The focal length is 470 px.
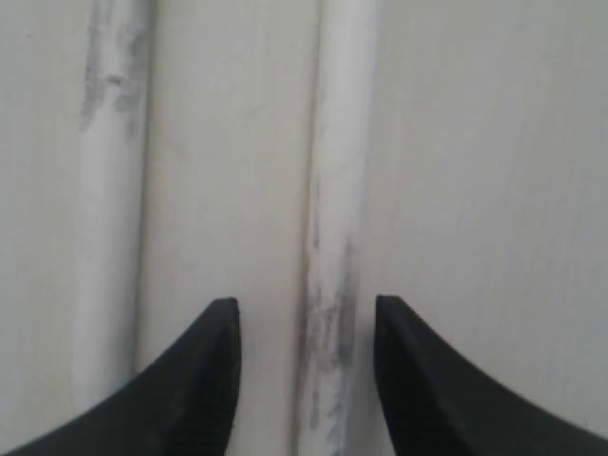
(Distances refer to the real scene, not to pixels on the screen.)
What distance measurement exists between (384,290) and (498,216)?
3.7cm

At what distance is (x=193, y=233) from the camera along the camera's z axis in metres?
0.118

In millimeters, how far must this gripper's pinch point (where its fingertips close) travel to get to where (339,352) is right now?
12

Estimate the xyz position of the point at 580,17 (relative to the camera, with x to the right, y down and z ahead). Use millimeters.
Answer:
(73, -49, 123)

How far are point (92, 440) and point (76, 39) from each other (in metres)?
0.085

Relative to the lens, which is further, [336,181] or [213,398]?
[336,181]

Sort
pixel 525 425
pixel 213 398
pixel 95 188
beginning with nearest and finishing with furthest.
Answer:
pixel 525 425, pixel 213 398, pixel 95 188

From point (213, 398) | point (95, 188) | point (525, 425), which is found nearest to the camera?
point (525, 425)

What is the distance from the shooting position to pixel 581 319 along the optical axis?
0.138 m

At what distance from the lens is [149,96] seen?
0.111m

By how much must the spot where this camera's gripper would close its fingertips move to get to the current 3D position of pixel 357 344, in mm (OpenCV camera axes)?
(14, 6, 10)

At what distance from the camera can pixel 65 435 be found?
2.51 inches

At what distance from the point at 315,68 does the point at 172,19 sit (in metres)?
0.035

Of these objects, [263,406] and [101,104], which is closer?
[101,104]

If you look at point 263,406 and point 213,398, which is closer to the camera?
point 213,398

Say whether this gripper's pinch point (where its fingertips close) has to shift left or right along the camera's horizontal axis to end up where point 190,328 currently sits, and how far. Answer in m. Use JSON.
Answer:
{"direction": "left", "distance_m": 0.025}

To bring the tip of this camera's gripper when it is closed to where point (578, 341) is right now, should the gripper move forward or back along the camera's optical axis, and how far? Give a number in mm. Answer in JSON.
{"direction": "forward", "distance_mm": 20}

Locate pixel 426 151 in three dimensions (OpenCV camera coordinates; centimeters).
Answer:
(3.2, -1.5, 12.3)

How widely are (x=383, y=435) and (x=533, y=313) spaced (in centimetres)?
5.6

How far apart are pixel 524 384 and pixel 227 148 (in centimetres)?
11.0

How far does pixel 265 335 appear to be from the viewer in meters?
0.125

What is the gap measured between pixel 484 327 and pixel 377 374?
39 millimetres

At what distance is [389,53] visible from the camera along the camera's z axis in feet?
0.385

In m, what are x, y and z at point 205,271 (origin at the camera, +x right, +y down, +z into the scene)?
(-0.025, 0.016, 0.120)

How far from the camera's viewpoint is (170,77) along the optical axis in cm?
11.1

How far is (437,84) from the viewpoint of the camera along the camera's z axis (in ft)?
0.395

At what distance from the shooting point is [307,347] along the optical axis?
0.125m
